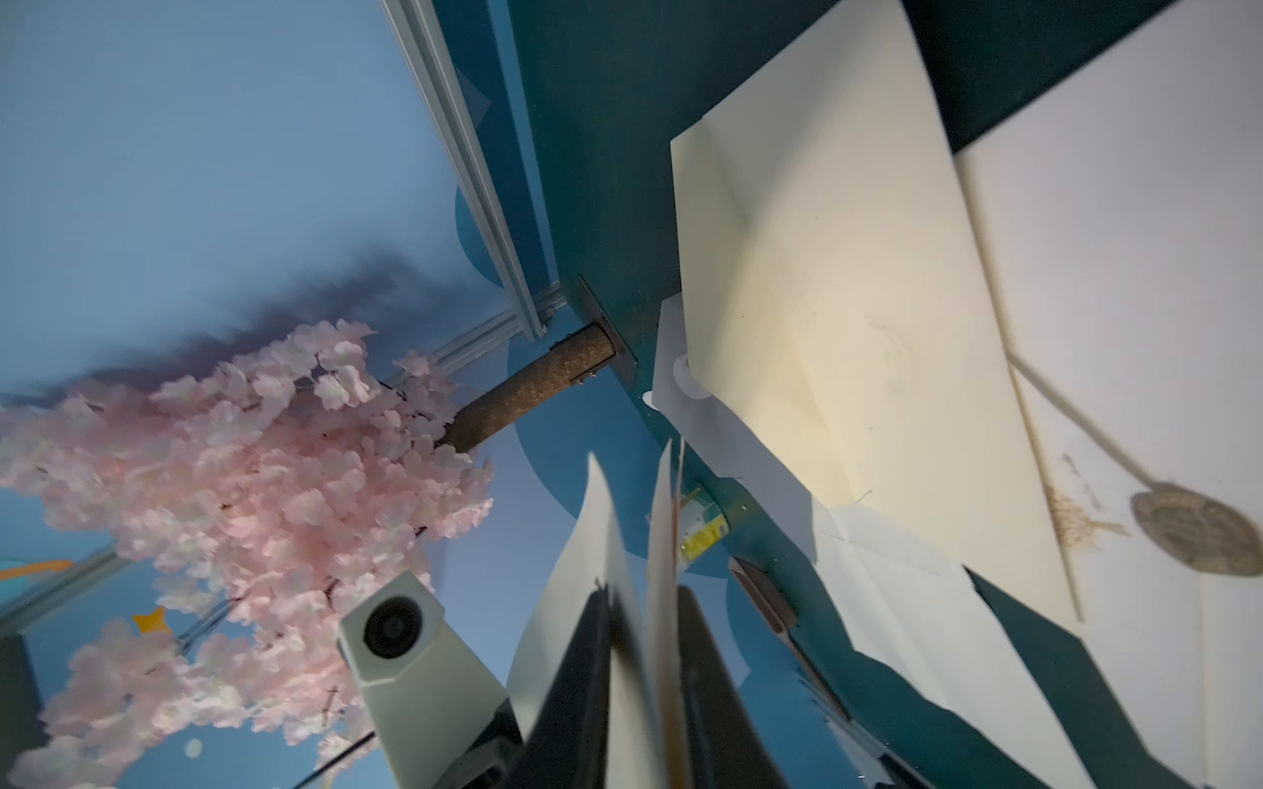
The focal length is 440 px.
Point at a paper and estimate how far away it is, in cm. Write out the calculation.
Position in the image: (839, 316)
Opposite edges: (705, 386), (992, 307)
Apparent size = √((992 − 705)² + (386 − 307)²) = 298 px
Physical size ≈ 13.7 cm
Depth = focal length × physical size / apparent size = 440 × 13.7 / 298 = 20.2 cm
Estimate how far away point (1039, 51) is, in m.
0.10
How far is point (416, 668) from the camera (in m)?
0.17
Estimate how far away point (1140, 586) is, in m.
0.14
